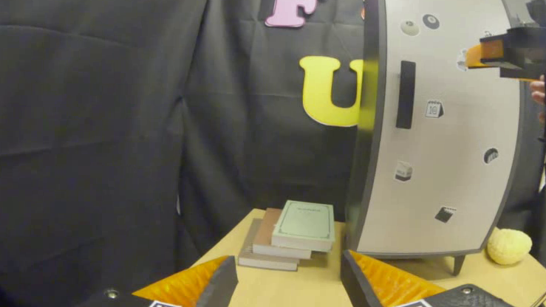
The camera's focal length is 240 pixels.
[request] How far away does point 159,267 sit from the point where this was shot?
[reply] roughly 0.86 metres
[request] What's the camera depth reading for point 306,102?
[reply] roughly 0.92 metres
[request] Estimate depth: point 302,217.
[reply] roughly 0.73 metres
[request] how far point 329,264 from point 285,111
[reply] roughly 0.67 metres
[request] Can you tell how far point 287,134 is from the camera?
[reply] roughly 0.96 metres
